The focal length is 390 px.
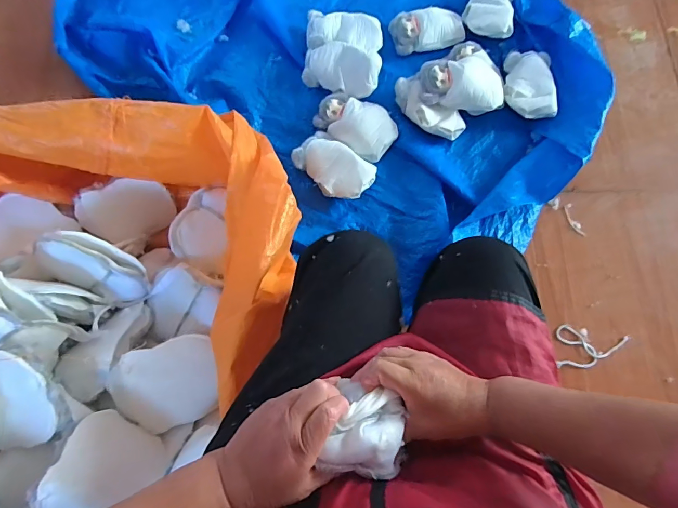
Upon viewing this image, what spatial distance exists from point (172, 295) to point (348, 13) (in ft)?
2.588

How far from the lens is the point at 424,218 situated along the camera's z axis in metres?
0.848

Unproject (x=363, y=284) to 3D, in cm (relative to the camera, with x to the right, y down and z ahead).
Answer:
(3.1, 3.9, 48.2)

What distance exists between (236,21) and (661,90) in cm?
108.2

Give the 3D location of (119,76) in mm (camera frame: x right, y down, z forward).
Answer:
(-546, -441, 1009)

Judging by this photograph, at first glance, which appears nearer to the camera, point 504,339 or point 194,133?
point 504,339

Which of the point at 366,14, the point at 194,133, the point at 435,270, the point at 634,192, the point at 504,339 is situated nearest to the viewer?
the point at 504,339

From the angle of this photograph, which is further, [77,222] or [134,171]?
[77,222]

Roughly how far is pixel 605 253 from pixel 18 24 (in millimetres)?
1568

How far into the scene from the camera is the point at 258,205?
63.1 cm

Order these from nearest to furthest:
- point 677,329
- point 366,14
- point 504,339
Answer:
point 504,339 → point 677,329 → point 366,14

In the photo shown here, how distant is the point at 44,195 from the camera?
2.467 ft

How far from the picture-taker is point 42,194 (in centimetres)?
74.8

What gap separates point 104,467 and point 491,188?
2.813ft

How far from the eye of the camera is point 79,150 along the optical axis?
0.665 meters

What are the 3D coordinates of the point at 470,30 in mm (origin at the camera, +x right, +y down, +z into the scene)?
(329, -555, 980)

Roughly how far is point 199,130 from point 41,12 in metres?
0.828

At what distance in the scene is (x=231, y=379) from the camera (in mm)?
504

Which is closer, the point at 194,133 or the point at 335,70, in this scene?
the point at 194,133

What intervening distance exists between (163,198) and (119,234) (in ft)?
0.378

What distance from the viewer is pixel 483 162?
915mm

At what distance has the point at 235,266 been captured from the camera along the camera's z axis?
0.611m

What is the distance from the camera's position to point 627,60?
96.9 centimetres
